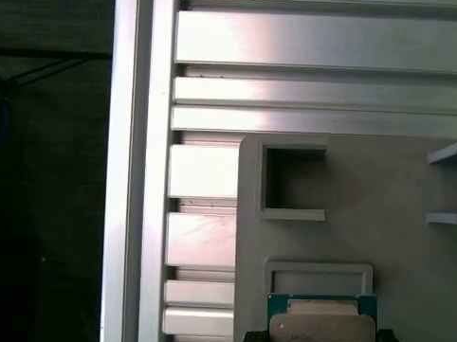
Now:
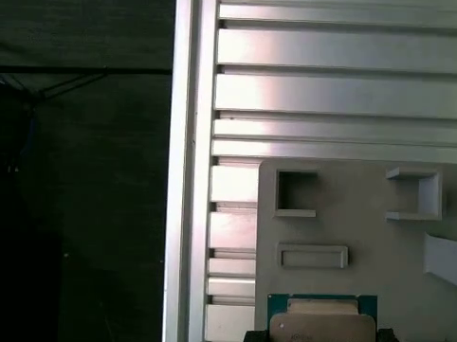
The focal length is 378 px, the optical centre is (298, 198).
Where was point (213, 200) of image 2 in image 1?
[174, 195]
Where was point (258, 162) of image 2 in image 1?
[238, 139]
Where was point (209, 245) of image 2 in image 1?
[166, 261]
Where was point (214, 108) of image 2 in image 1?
[175, 61]
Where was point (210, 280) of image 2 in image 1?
[168, 313]
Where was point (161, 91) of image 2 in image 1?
hidden
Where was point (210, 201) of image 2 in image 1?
[168, 196]
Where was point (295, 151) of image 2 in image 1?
[293, 123]
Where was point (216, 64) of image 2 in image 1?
out of view
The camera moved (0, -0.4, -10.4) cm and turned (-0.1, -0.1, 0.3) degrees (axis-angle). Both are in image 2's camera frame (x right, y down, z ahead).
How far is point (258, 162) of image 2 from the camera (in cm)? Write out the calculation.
In image 1: (238, 139)
Lens distortion: small
Corrected for the turn = (238, 139) rotated by (0.1, 0.1, -0.3) degrees = (238, 139)
Disparity in y = 139 − 162 = -23 px
Pixels from centre = 139 − 198 = -59 px
Depth = (focal length × move down − pixels from centre × move ahead) ÷ disparity = (378 × (-0.4) − (-59) × (-10.4)) ÷ (-23) = (-151.2 − 613.6) ÷ (-23) = -764.8 ÷ (-23) = 33.3 cm
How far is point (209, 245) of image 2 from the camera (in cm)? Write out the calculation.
In image 1: (166, 261)
Lens distortion: small
Corrected for the turn = (166, 261) rotated by (0.1, 0.1, -0.3) degrees = (167, 261)
Disparity in x = 167 − 209 = -42 px
Pixels from centre = 167 − 298 = -131 px
Depth = (focal length × move right − pixels from centre × move ahead) ÷ disparity = (378 × 0 − (-131) × (-10.4)) ÷ (-42) = (0 − 1362.4) ÷ (-42) = -1362.4 ÷ (-42) = 32.4 cm
